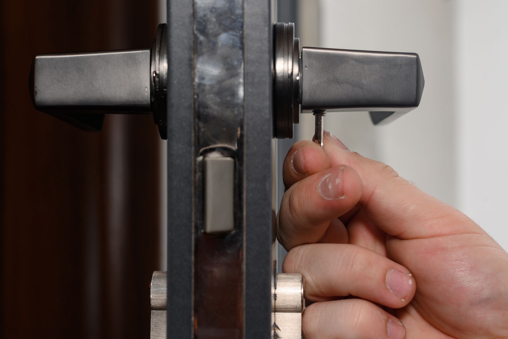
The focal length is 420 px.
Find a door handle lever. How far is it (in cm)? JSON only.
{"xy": [102, 84], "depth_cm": 19.2}
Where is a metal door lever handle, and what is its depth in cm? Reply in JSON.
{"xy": [341, 81], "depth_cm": 19.0}
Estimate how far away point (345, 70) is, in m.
0.19
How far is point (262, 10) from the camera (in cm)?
16.6
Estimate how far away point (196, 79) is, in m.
0.17
